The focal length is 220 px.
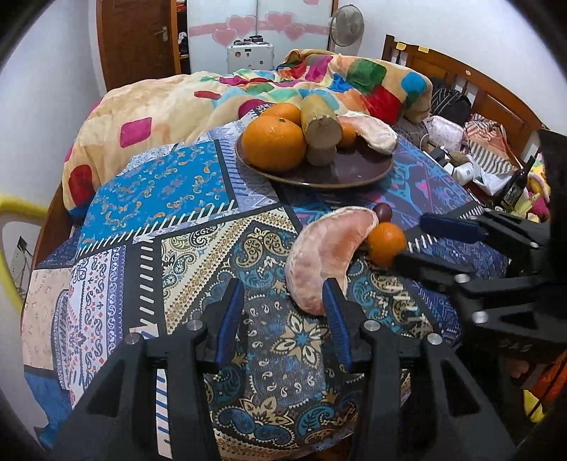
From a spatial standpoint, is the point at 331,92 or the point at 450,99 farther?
the point at 450,99

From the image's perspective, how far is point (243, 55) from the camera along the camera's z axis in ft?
4.084

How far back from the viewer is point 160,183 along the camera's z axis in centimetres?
22.8

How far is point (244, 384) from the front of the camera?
104 millimetres

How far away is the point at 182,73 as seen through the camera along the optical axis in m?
1.425

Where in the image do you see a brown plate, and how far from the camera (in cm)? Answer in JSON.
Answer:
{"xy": [354, 170], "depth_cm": 23.5}

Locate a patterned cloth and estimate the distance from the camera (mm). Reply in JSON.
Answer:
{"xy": [184, 255], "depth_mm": 166}

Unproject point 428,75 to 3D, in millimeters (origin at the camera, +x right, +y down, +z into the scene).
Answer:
(955, -1020, 932)

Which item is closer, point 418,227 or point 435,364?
point 435,364

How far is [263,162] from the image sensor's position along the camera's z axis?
7.83 inches

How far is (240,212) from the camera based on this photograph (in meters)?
0.199

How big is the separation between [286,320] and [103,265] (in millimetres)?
176

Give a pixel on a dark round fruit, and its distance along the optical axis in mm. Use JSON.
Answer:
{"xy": [383, 212], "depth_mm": 182}

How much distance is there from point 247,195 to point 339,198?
0.303ft

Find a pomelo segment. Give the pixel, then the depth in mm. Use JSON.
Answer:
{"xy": [326, 259], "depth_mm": 144}

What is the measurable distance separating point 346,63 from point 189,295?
0.891 m

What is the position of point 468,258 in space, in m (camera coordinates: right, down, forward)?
(0.188, 0.030, 0.163)

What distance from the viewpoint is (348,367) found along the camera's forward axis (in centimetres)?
6.4

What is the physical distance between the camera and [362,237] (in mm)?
160

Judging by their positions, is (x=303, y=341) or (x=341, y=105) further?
(x=341, y=105)

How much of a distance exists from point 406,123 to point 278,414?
88.4cm
